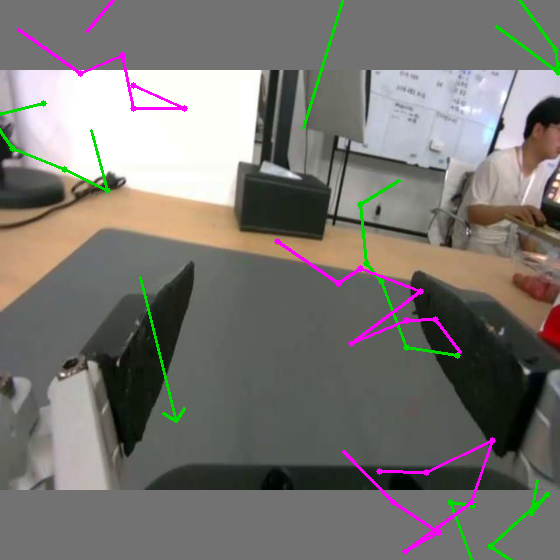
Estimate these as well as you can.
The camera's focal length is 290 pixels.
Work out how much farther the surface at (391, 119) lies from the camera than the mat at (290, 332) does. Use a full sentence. The distance from the camera to the surface at (391, 119) minus the distance to the mat at (290, 332) comes out to 236 cm.
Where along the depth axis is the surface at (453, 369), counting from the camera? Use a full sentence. Relative to the camera, the surface at (453, 369) sits at a depth of 10 cm.
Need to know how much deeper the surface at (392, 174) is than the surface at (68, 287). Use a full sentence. The front-to-back separation from the surface at (68, 287) back to the surface at (392, 174) is 271 cm.
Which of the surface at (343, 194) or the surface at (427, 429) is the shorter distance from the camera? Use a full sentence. Comparing the surface at (343, 194) with the surface at (427, 429), the nearer to the camera is the surface at (427, 429).
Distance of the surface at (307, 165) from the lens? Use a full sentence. The camera sees the surface at (307, 165) at a depth of 297 cm.
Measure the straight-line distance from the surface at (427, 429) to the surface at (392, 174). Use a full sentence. The segment joining the surface at (427, 429) and the surface at (392, 174) has a length of 314 cm.
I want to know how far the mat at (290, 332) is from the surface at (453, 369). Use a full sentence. Measured in 3D, the distance from the mat at (290, 332) to the surface at (453, 369) is 28 cm.
